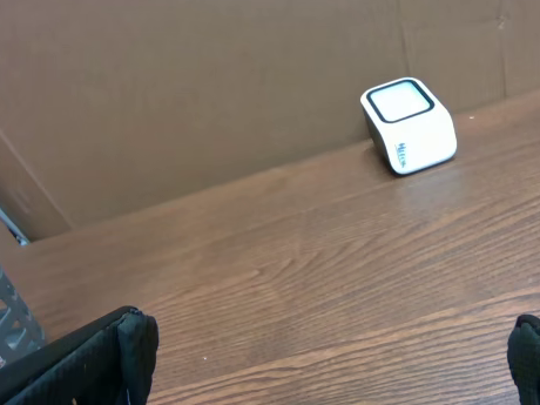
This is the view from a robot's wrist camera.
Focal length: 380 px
Sideways move to line up with the white barcode scanner, please. I need it in cm. Answer in JSON. Positive means right. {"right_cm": 10}
How far does the hand have to reach forward to get level with the white barcode scanner in cm? Answer in JSON. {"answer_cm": 39}
